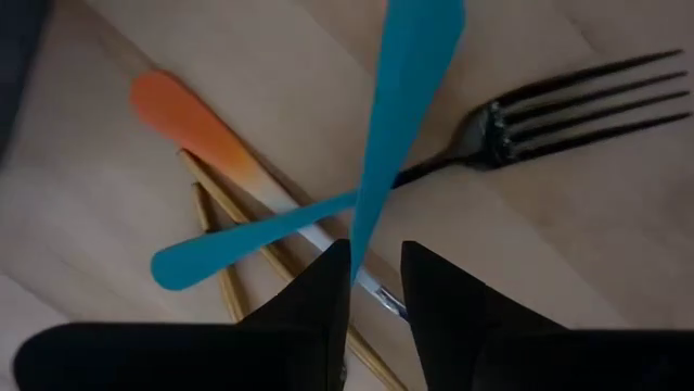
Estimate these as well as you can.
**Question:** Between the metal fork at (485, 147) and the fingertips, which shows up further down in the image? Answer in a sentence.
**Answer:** The fingertips are further down in the image.

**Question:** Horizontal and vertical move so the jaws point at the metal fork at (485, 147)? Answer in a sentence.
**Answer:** 3.2 cm right and 3.4 cm up should do it.

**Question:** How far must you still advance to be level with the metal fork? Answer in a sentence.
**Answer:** The metal fork is 1.0 cm ahead.

